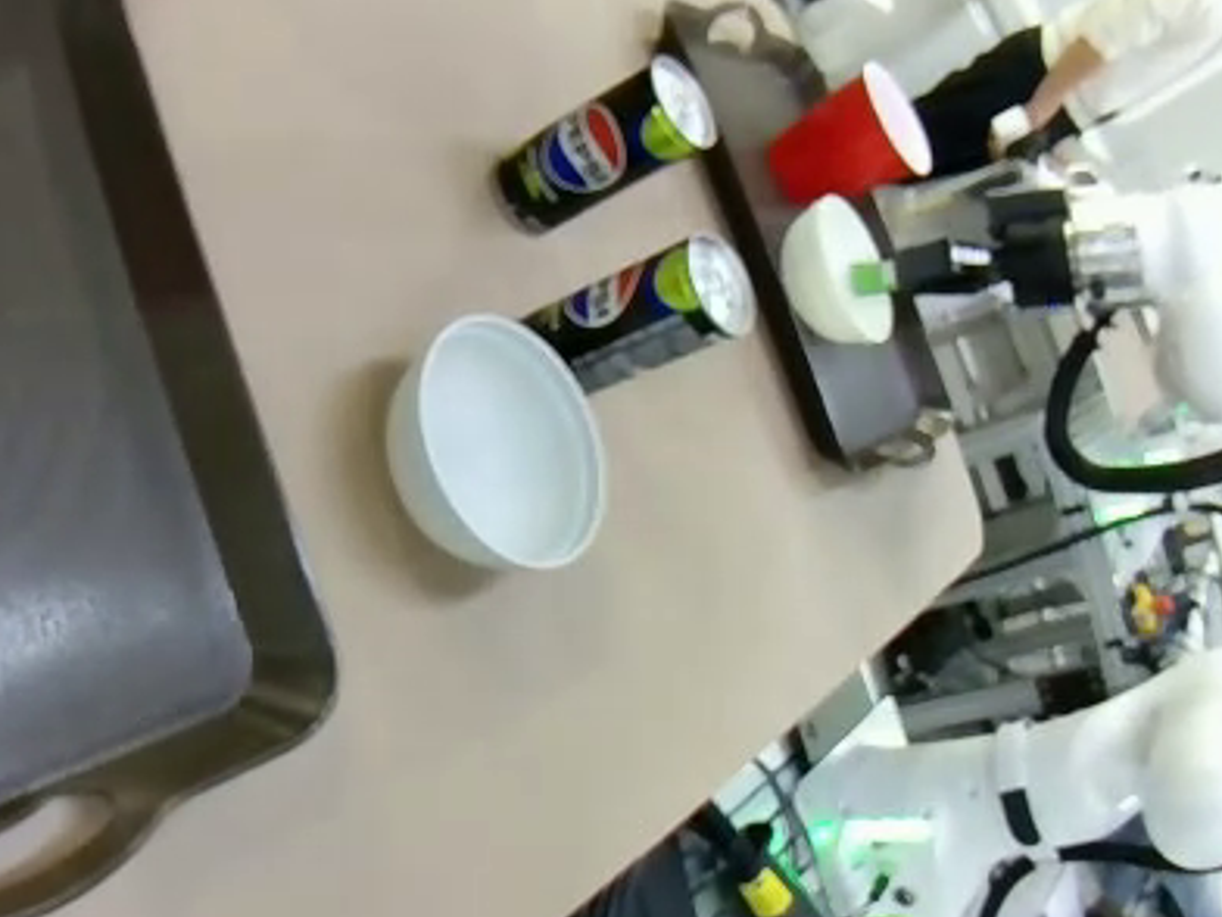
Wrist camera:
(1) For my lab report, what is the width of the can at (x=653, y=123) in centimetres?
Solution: My estimate is 4.8 cm.
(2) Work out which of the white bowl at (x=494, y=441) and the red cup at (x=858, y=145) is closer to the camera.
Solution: Going with the white bowl.
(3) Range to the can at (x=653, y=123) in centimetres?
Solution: Roughly 54.0 cm from the viewpoint.
